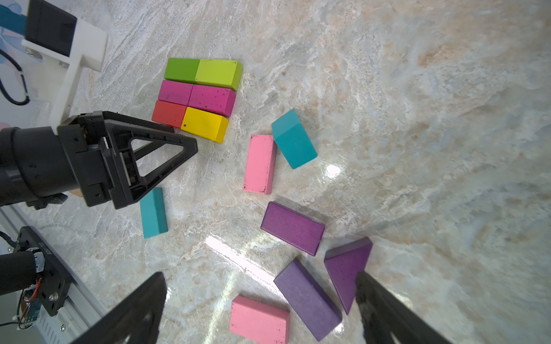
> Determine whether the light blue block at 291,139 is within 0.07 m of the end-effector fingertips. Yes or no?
no
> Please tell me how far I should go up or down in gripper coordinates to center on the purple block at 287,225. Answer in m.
down by 0.043 m
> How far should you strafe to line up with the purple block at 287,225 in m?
right by 0.023 m
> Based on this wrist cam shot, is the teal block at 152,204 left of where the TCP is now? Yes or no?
yes
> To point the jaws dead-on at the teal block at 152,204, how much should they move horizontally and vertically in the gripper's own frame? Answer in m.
left by 0.152 m; down by 0.066 m
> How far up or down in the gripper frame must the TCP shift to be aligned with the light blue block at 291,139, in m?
up by 0.029 m
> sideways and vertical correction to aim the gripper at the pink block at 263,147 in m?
left by 0.002 m; up by 0.016 m
